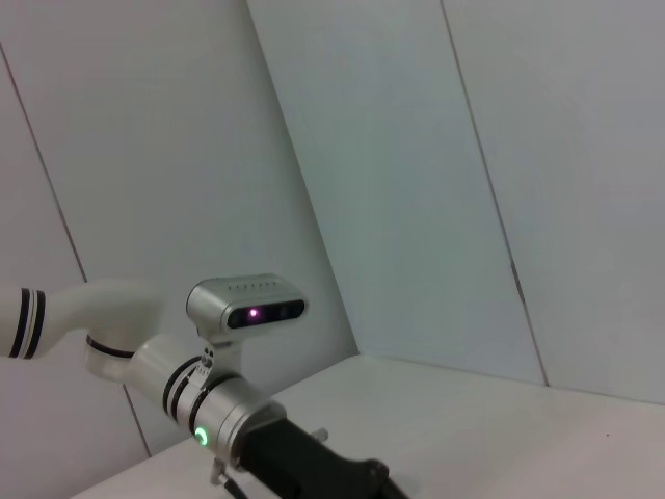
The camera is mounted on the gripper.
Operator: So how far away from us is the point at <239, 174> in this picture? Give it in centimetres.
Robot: 98.8cm.
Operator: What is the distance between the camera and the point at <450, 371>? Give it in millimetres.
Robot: 881mm.
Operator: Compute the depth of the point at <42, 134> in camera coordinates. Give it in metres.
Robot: 0.841m.
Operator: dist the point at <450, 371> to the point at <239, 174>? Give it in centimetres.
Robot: 43.9cm.
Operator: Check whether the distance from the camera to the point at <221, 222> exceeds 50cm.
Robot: Yes.
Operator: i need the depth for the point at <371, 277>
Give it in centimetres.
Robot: 97.7cm.
